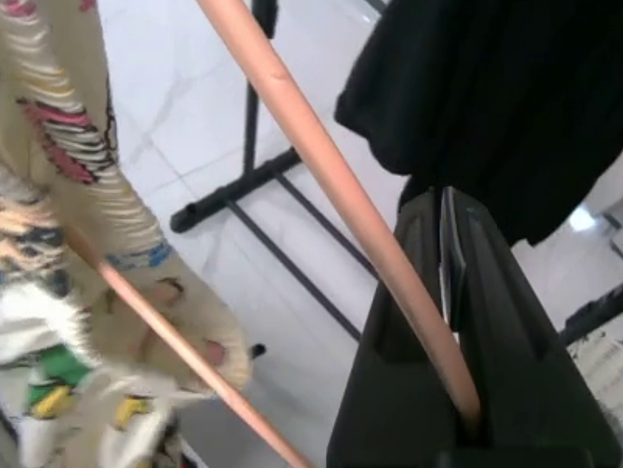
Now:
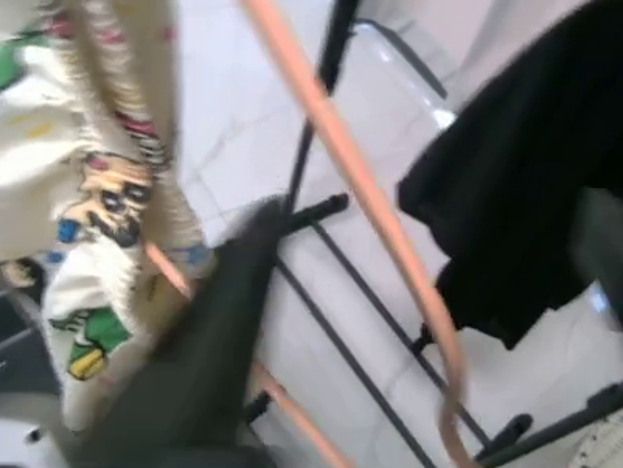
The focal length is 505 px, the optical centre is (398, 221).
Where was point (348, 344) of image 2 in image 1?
[327, 294]
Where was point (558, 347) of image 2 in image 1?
[538, 271]
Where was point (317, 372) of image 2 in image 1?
[299, 325]
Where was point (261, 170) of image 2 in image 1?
[215, 126]
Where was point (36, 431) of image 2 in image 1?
out of view
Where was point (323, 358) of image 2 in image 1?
[304, 311]
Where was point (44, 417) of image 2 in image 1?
out of view
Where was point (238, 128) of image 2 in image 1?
[184, 84]
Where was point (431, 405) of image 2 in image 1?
hidden
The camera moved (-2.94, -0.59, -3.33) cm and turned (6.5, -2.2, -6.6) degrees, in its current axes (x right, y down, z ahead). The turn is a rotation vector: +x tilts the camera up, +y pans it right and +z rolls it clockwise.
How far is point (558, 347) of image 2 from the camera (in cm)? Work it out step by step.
Match in image 1: (538, 271)
Lens distortion: small
Without the rotation = (538, 271) rotated by (-6.5, 2.2, 6.6) degrees = (552, 348)
Disparity in x = 552 - 558 = -6 px, too small to triangulate
Estimated depth ≈ 136.1 cm
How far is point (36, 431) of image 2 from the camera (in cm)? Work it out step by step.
Match in image 1: out of view, so can't triangulate
Estimated depth ≈ 29.5 cm
